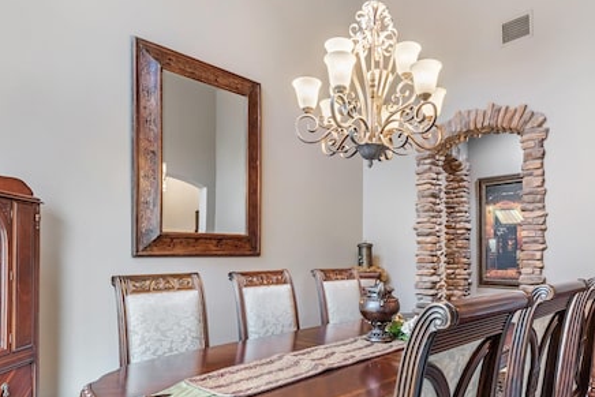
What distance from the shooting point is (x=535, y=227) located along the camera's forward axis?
3.32 metres

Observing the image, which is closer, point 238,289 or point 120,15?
point 238,289

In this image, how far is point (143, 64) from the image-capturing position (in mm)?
3102

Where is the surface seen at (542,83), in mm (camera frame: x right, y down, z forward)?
(1973, -919, 3409)

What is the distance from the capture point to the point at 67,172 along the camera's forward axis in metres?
2.76

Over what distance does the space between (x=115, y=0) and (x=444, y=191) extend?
3231 millimetres

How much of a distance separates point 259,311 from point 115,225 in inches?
44.1

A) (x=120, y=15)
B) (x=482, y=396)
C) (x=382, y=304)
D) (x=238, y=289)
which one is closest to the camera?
(x=482, y=396)

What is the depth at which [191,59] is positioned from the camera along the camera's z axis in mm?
3368

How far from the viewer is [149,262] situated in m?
3.04

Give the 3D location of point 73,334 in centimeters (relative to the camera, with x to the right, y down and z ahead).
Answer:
(-134, 83, 269)

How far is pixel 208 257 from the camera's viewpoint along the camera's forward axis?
3.37 m

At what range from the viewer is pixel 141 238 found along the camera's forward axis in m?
3.00

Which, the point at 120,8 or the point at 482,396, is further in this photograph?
the point at 120,8

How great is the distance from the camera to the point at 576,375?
1946 mm

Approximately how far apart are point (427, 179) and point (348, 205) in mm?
866

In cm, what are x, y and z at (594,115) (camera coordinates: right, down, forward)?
(222, -62, 311)

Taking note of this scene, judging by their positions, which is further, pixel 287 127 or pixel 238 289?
pixel 287 127

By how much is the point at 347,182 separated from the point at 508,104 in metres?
1.70

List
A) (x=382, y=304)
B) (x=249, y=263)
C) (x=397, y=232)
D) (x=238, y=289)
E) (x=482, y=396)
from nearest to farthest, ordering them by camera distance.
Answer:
(x=482, y=396)
(x=382, y=304)
(x=238, y=289)
(x=249, y=263)
(x=397, y=232)

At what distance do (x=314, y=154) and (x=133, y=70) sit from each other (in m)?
1.79

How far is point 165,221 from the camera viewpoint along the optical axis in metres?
3.12

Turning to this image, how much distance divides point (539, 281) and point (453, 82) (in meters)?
1.95
